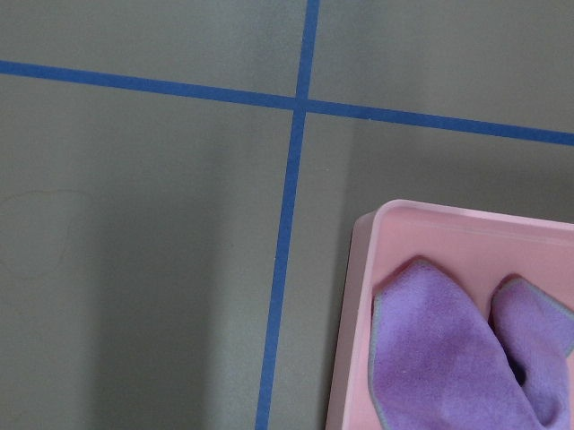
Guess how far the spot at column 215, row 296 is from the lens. 33.0 centimetres.
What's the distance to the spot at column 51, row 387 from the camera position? 32.7 centimetres.
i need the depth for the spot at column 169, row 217 32.8 centimetres.
